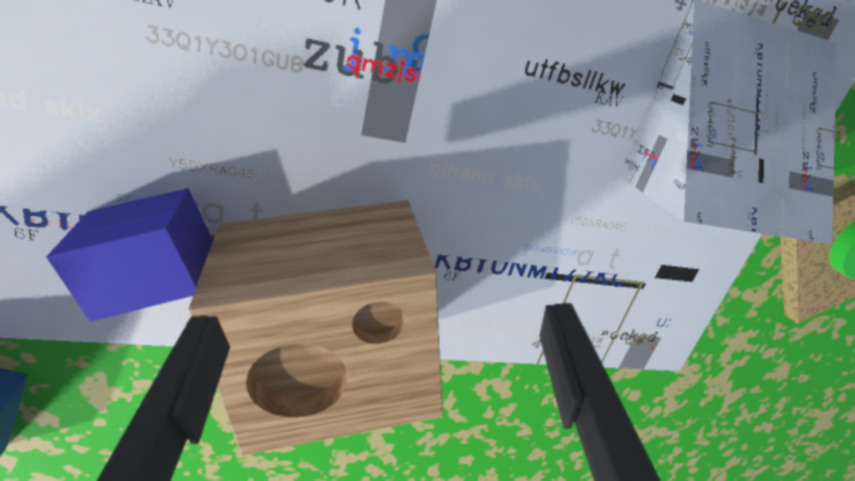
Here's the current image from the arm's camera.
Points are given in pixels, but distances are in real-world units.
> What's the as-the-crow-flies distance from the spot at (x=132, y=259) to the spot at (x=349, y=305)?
79 millimetres
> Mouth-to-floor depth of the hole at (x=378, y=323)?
6 millimetres
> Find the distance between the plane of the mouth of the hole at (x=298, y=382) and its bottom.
11 millimetres
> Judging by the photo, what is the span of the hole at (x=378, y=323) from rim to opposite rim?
19 millimetres
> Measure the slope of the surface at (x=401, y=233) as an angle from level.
90 deg
